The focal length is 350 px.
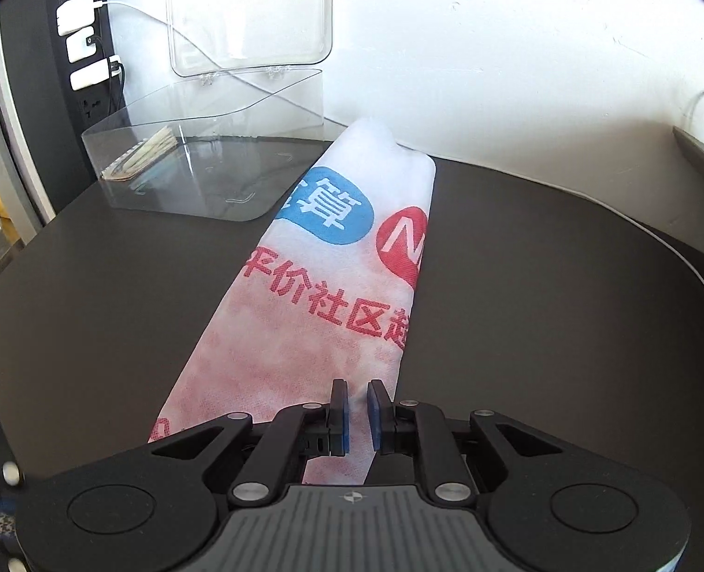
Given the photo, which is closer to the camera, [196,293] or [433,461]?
[433,461]

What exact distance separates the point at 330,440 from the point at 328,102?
38.3 cm

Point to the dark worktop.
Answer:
[559, 307]

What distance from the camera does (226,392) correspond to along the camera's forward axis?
0.503 ft

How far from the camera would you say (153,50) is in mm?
363

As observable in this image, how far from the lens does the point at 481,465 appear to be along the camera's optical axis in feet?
0.24

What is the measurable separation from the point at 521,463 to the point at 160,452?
0.272 ft

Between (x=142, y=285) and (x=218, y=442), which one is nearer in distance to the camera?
(x=218, y=442)

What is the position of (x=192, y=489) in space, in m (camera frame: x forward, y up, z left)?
(0.052, -0.038, 0.031)

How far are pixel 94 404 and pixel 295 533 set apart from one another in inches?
9.47

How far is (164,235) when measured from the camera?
31.0 cm

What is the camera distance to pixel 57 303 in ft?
0.83

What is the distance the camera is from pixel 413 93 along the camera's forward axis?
332 mm

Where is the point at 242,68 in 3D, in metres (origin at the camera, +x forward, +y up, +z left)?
(0.364, 0.281, 0.140)

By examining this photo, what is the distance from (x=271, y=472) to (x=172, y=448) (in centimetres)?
2.8

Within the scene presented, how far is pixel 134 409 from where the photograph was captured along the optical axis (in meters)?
0.20

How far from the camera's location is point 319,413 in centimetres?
10.4

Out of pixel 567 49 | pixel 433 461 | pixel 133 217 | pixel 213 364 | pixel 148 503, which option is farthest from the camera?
pixel 133 217
